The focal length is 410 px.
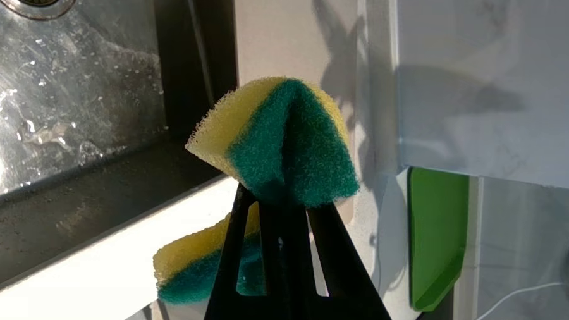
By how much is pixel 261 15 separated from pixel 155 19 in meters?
0.231

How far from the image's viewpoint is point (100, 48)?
0.585 m

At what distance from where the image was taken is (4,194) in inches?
19.77

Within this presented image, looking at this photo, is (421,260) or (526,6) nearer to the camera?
(526,6)

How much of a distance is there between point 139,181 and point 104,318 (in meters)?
0.186

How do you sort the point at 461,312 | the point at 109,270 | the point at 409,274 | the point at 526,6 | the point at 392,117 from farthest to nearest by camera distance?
the point at 461,312
the point at 409,274
the point at 392,117
the point at 526,6
the point at 109,270

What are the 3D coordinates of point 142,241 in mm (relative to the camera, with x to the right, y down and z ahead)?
(-157, 90, 437)

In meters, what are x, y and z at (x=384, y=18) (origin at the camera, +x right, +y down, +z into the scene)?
(0.149, -0.214, 0.658)

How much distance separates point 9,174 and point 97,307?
0.239 m

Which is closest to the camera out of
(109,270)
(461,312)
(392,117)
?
(109,270)

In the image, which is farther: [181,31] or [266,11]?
[181,31]

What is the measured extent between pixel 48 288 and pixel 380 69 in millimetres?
558

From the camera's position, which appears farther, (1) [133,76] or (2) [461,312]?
(2) [461,312]

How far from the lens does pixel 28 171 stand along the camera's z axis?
52.2 cm

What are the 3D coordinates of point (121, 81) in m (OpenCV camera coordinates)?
(-0.248, -0.119, 0.613)

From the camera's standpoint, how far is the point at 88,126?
0.579 meters

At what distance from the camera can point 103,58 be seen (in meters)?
0.588

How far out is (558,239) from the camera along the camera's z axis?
40.70 inches

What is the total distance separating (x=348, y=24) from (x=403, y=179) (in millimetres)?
348

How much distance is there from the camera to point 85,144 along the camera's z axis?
577 mm

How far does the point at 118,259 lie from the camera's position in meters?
0.416

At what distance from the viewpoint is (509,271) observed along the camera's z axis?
1.130 meters

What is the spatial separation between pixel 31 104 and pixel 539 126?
67.8 centimetres
